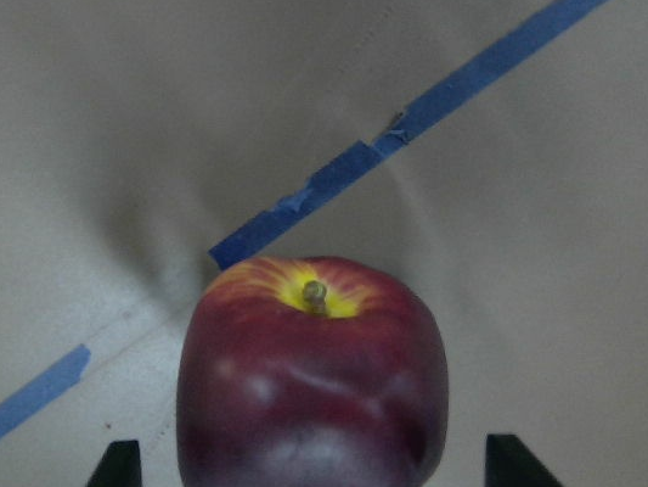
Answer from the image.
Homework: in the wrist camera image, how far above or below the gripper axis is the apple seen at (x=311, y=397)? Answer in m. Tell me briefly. Around 0.027 m up, I think.
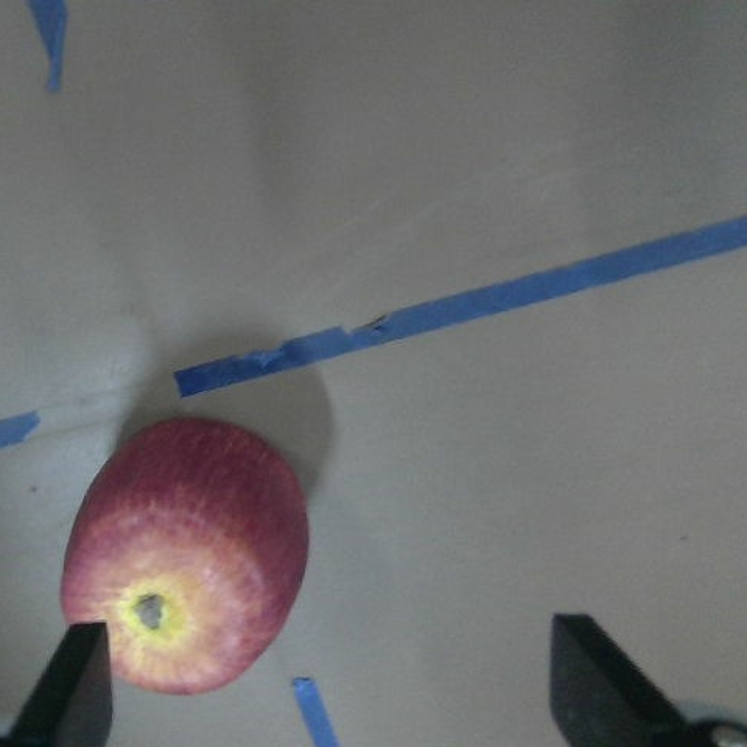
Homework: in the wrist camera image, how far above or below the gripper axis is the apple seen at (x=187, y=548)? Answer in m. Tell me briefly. Around 0.008 m up, I think.
